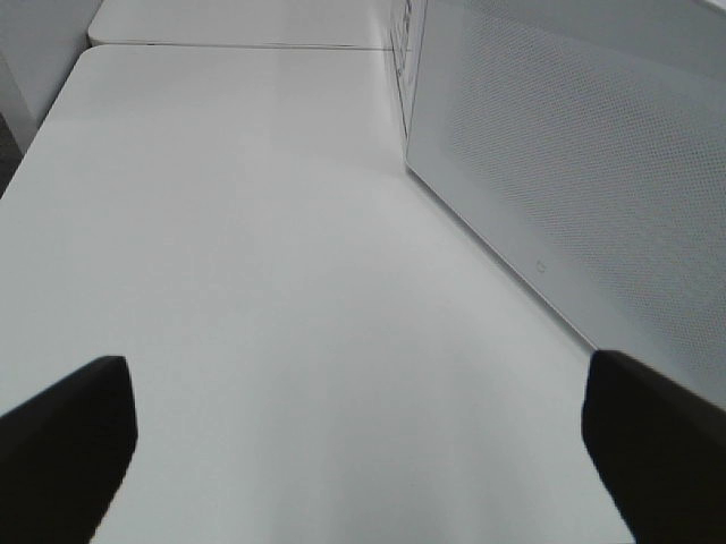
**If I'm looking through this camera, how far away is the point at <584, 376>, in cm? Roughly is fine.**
About 39 cm

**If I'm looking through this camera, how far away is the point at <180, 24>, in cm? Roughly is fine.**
About 71 cm

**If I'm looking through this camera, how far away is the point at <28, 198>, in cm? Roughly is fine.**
About 49 cm

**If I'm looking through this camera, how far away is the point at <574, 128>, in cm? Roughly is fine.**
About 35 cm

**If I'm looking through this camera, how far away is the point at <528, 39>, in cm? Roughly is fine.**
About 35 cm

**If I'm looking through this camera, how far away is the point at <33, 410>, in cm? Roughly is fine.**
About 9 cm

